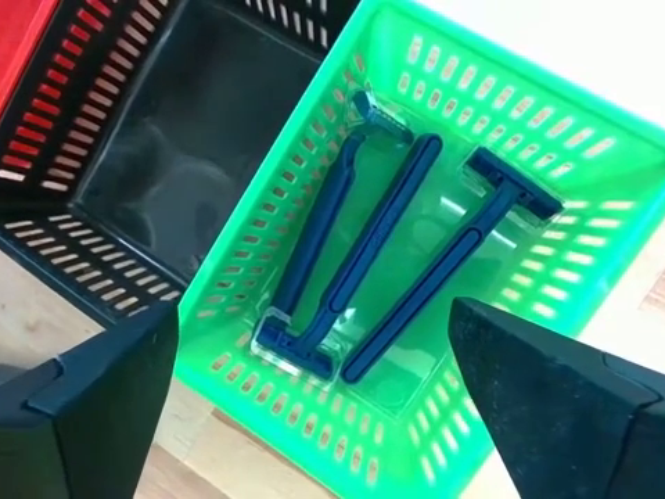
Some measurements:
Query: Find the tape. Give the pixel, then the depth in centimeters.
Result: I don't see any tape in this image.
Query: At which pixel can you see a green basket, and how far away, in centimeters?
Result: [617, 153], 14.5 cm
